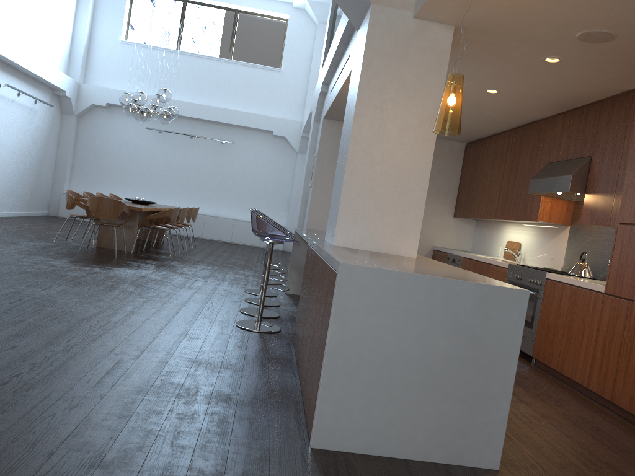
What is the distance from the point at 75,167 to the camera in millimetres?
13968

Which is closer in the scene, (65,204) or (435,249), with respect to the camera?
(435,249)

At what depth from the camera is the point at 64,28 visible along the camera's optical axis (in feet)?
42.6

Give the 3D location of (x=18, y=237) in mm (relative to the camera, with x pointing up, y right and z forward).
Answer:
(5, -4555, 8390)

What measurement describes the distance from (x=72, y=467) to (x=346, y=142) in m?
2.71

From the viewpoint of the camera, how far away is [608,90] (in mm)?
4722

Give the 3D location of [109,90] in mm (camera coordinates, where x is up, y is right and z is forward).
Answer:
(3654, -5162, 13644)

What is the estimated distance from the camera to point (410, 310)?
8.22 ft

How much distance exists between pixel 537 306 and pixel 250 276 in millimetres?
4327

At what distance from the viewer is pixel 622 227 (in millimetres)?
4059

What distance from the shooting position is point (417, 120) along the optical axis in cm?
384

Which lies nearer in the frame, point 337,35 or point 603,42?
point 603,42

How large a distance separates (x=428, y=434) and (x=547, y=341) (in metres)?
2.74

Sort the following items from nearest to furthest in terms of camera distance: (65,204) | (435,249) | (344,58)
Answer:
(344,58) → (435,249) → (65,204)

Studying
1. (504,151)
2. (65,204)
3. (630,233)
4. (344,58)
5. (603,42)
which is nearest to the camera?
(603,42)

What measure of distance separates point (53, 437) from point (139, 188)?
1259 centimetres

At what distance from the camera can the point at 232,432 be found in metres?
2.54

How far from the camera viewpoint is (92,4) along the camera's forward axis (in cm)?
1364

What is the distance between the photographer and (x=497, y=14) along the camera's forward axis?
139 inches

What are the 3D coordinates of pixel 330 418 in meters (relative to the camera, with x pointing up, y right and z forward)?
(-0.82, 0.06, 2.50)

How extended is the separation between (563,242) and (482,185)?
5.88 feet

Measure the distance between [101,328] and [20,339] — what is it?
2.04ft

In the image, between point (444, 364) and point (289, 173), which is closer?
point (444, 364)
